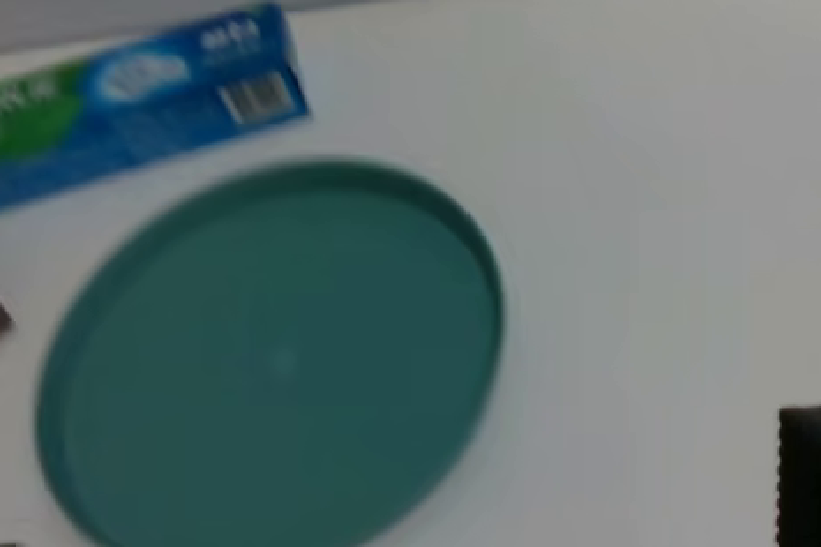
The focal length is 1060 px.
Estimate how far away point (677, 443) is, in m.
0.412
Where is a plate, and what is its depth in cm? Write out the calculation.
Position in the image: (269, 362)
Opposite edges: (57, 497), (489, 250)
Span in pixels = √((489 − 57)² + (497 − 250)²) = 498 px
True span ≈ 20.3 cm
Depth = focal length × true span / span in pixels = 1060 × 20.3 / 498 = 43.2 cm
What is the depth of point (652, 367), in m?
0.440
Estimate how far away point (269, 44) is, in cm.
57.1
